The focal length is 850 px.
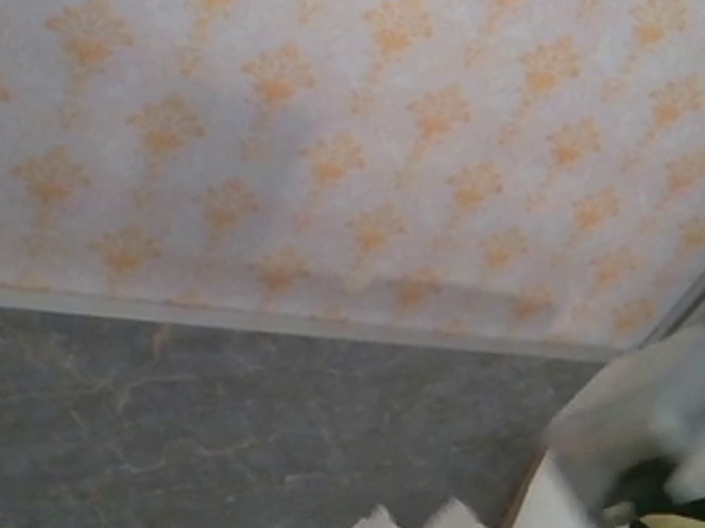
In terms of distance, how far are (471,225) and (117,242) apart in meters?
0.323

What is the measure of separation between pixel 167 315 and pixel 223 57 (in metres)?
0.236

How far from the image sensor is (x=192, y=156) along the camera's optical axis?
652mm

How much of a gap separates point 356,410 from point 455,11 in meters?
0.332

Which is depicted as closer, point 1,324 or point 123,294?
point 1,324

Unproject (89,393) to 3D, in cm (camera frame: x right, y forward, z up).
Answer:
(-19.5, 61.7, -9.6)

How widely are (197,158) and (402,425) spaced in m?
0.285

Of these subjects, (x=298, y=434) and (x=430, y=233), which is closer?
(x=298, y=434)

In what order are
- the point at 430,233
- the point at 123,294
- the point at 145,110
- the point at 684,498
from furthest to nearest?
the point at 430,233
the point at 123,294
the point at 145,110
the point at 684,498

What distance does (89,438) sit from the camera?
58.8cm

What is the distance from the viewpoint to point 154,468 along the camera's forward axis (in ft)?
1.942

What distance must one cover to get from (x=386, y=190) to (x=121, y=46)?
0.265m

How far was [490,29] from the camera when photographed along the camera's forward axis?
65.5 cm

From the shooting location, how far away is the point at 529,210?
808mm

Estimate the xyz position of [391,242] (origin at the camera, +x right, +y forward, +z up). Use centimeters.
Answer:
(3.4, 78.2, 2.0)

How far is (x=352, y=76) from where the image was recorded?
2.125 ft

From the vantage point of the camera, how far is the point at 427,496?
68.4 cm

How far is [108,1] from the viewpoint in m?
0.549

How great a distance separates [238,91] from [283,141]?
0.061 meters

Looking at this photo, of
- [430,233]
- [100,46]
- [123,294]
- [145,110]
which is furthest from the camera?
[430,233]

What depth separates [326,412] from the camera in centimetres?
70.6

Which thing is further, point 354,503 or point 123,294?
point 123,294

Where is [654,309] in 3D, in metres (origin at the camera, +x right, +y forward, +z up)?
(0.334, 0.975, -0.050)
